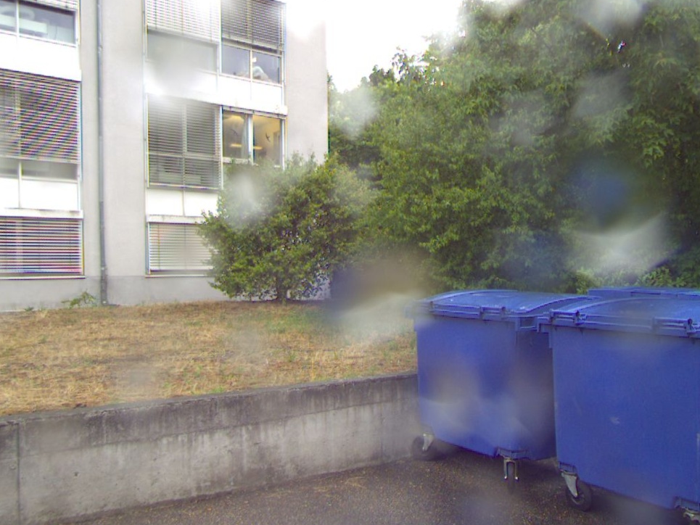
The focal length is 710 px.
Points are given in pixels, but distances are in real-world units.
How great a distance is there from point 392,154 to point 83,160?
30.2 ft

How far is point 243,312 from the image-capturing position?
12216 mm

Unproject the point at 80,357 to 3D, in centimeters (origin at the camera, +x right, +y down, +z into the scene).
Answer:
(-258, 87, 668)

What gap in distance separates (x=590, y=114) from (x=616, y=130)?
344 millimetres

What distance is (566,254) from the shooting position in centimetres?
922

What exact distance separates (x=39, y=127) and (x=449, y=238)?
10.2m

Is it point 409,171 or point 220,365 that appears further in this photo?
point 409,171

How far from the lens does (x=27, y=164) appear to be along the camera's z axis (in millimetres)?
15933

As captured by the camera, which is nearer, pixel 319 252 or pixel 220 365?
pixel 220 365

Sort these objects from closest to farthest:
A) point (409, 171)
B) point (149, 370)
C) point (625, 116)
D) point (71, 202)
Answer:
point (149, 370)
point (625, 116)
point (409, 171)
point (71, 202)

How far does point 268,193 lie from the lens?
15042 mm

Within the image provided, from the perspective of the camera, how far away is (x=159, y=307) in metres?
13.2

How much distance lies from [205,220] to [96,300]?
2713 mm

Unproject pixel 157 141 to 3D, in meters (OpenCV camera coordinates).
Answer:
(-4.86, -2.94, 17.88)

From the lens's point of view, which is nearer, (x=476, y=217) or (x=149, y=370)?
(x=149, y=370)

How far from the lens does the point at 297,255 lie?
14467 millimetres

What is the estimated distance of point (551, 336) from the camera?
4681mm

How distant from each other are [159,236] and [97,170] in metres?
2.18

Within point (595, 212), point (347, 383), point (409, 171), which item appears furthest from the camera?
point (409, 171)

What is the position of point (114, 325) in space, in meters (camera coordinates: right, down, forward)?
(-3.36, 0.87, 10.02)

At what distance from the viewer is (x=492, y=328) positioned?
508 centimetres

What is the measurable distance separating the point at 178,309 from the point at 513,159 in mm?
6426

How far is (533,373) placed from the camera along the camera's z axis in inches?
197
